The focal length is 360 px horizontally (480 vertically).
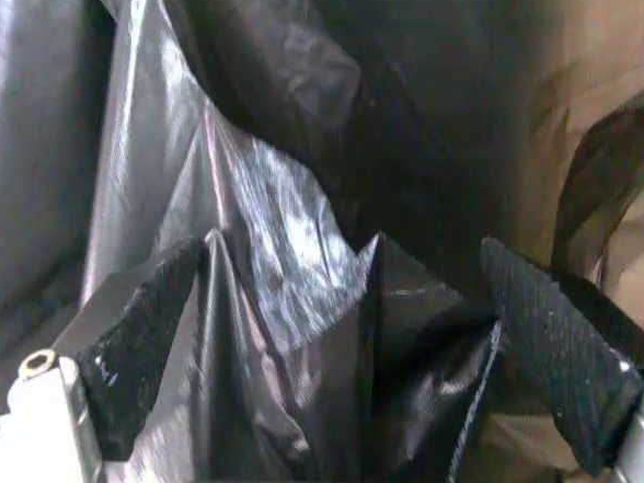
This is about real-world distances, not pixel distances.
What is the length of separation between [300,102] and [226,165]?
34 mm

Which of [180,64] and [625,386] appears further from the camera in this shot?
[180,64]

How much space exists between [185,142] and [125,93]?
2.2 centimetres

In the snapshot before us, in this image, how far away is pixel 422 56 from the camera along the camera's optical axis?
0.472ft

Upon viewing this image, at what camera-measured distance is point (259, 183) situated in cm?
12.5

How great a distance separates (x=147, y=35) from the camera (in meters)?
0.114

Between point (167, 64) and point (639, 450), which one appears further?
point (167, 64)

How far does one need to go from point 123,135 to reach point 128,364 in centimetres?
6.2

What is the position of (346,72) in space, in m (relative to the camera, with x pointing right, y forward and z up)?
(0.009, 0.138, 0.049)

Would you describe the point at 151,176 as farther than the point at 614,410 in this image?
Yes

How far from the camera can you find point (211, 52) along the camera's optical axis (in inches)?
4.72

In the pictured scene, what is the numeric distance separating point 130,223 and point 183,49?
0.156ft

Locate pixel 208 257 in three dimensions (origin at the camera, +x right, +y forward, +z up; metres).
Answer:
(-0.040, 0.124, -0.004)

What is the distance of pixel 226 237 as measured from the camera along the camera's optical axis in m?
0.125

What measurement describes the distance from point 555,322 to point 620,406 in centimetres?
2.0

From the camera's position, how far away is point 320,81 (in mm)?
135

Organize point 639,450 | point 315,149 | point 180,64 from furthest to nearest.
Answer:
point 315,149 → point 180,64 → point 639,450

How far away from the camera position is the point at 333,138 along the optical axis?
139 millimetres

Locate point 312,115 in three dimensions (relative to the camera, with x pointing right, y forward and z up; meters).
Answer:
(-0.004, 0.135, 0.035)

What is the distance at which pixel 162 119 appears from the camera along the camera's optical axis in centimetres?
11.8

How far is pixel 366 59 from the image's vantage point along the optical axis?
0.140m

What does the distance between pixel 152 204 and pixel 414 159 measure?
123mm

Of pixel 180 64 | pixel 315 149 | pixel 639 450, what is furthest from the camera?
pixel 315 149
